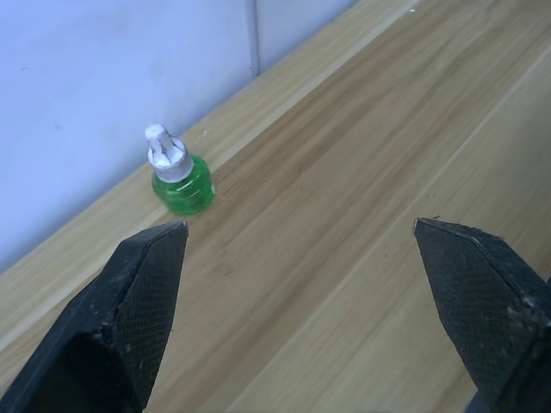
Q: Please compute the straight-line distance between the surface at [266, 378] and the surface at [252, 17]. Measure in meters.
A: approx 0.292m
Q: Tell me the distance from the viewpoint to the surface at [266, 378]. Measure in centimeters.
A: About 20.9cm.
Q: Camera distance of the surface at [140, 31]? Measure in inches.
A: Looks like 9.5in.
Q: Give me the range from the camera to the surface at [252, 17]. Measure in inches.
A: 12.0in from the camera.
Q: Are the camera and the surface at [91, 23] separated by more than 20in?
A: no
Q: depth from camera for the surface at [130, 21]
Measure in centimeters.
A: That's 23.1cm.
